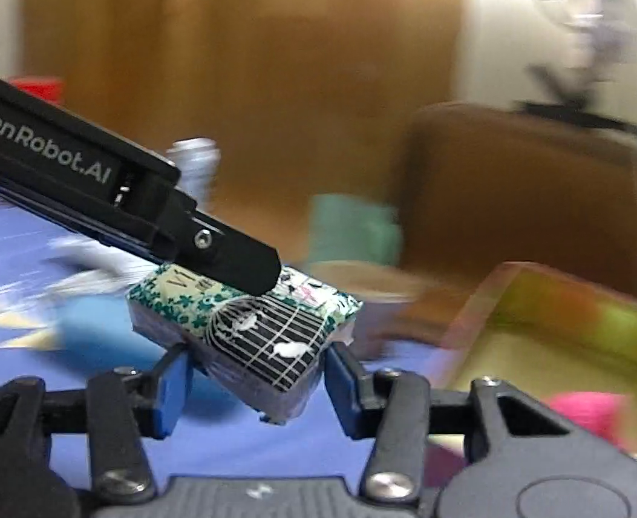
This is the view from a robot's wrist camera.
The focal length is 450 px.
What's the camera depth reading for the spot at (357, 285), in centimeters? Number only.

36.3

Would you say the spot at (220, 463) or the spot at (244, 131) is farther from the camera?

spot at (244, 131)

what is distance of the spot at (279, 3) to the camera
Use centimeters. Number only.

54.4

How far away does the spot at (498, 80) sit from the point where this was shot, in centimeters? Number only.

51.1

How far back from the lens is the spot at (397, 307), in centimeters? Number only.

35.4

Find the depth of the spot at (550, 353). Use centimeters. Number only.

38.9

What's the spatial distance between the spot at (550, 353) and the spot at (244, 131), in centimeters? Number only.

48.6

